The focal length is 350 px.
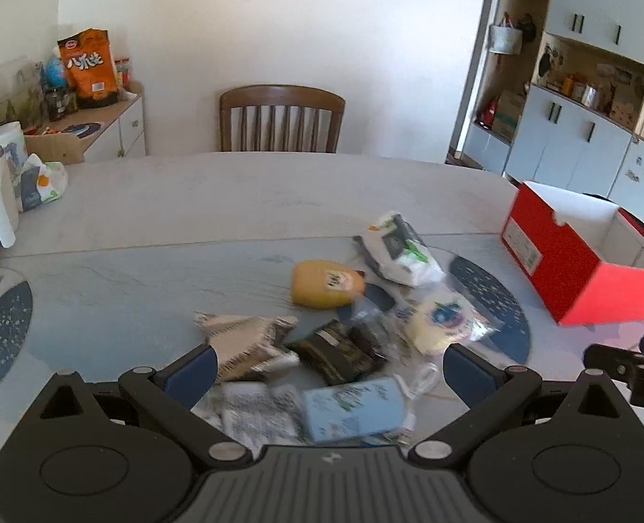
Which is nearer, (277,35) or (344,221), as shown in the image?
(344,221)

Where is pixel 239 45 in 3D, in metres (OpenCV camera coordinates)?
(-0.289, -0.743, 1.028)

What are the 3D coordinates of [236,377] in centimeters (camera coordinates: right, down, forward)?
(-6.6, 8.9, 25.5)

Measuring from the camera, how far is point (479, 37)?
7.989 feet

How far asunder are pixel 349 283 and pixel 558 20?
9.049 ft

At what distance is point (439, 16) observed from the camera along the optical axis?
42.30 inches

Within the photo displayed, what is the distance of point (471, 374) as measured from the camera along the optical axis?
107mm

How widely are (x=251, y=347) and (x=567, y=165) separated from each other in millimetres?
2501

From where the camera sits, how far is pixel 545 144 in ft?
6.847

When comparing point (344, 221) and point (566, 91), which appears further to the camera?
point (566, 91)

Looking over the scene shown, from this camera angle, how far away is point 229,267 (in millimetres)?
398

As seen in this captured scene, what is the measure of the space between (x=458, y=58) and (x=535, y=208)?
110.8cm

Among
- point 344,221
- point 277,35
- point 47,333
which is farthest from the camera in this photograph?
point 277,35

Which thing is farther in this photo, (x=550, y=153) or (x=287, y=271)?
(x=550, y=153)

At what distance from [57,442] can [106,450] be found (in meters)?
0.013

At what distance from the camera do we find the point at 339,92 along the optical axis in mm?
1225

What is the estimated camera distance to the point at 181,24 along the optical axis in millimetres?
920

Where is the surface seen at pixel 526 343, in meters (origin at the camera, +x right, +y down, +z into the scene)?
(0.238, 0.095, 0.353)

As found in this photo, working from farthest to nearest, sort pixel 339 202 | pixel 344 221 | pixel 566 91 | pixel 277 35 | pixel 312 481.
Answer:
pixel 566 91
pixel 277 35
pixel 339 202
pixel 344 221
pixel 312 481

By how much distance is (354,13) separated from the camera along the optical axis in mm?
1032

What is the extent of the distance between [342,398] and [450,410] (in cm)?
11.3

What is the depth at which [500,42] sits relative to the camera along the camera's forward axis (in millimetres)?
2330

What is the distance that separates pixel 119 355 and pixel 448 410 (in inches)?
12.00
